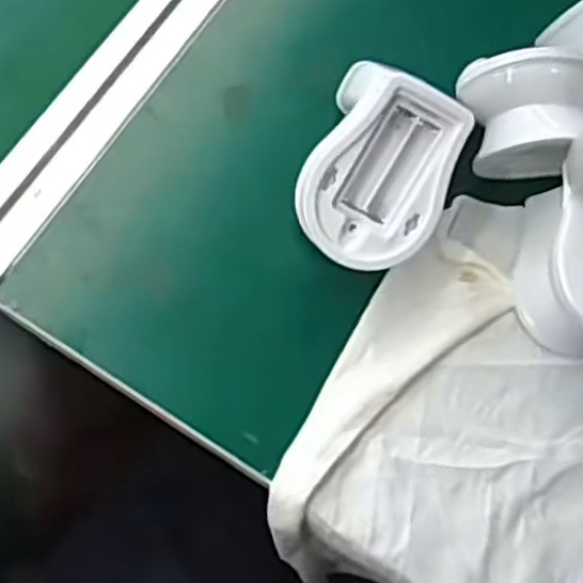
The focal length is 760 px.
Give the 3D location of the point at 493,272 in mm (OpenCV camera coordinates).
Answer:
(107, -11, 418)

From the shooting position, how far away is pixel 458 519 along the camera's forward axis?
0.378 metres

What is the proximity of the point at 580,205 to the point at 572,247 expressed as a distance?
2.1cm

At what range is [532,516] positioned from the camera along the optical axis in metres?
0.385

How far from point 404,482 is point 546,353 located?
3.98 inches

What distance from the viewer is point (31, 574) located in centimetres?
49.1

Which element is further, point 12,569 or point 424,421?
point 12,569

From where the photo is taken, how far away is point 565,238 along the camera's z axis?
0.377m

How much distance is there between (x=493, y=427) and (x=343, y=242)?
0.124 m

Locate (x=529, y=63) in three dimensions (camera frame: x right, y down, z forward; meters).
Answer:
(0.123, -0.120, 0.402)

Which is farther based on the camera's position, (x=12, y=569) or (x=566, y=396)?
(x=12, y=569)

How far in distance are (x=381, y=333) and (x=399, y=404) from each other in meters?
0.036

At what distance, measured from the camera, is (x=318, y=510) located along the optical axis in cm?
37.0

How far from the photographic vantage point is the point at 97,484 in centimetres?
50.3

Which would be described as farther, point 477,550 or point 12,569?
point 12,569

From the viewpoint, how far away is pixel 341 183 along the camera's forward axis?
0.355 m

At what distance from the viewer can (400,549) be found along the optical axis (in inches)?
14.52

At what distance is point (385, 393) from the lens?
15.20 inches

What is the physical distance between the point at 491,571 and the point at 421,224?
16.7 centimetres

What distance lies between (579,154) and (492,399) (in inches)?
5.05

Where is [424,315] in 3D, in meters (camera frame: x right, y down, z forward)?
(0.067, 0.011, 0.399)
